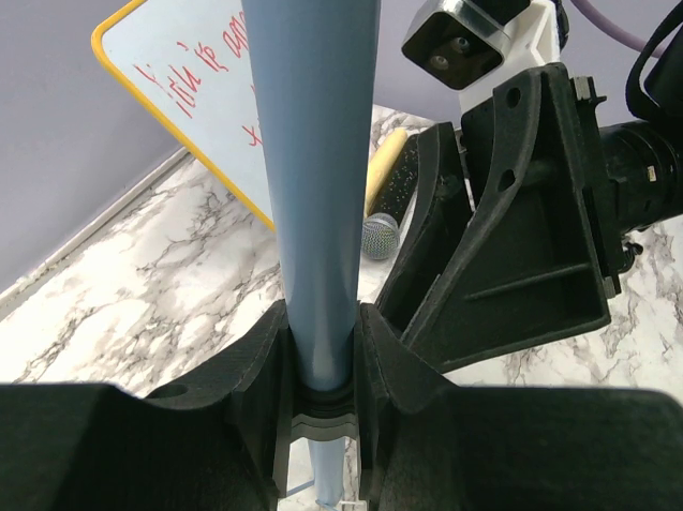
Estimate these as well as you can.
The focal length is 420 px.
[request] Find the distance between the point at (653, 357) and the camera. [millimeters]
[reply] 425
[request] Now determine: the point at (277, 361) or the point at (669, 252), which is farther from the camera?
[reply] point at (669, 252)
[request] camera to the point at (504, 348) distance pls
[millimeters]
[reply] 160
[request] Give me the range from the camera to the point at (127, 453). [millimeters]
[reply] 40
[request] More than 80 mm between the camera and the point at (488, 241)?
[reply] yes
